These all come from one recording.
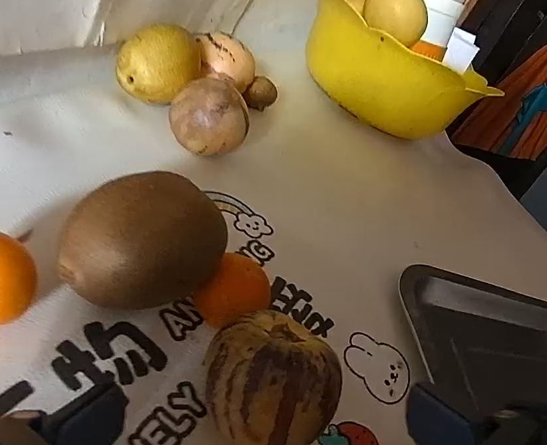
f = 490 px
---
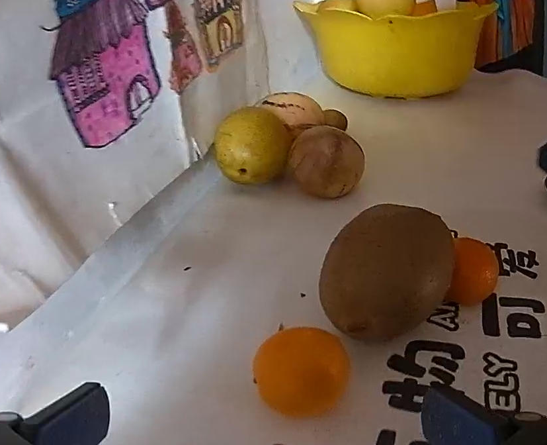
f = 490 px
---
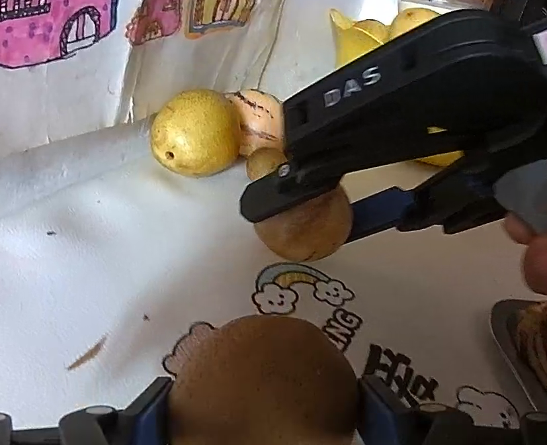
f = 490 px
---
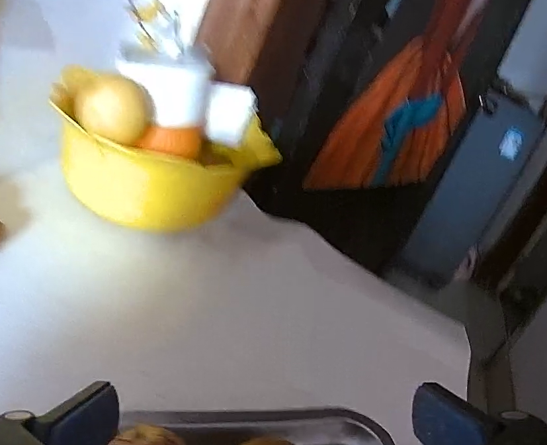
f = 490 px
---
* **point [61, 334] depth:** 302 millimeters
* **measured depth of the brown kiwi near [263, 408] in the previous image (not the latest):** 118 millimeters
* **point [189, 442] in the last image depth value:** 264 millimeters
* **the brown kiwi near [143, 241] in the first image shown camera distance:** 162 millimeters
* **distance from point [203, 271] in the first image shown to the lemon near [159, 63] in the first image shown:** 163 millimeters
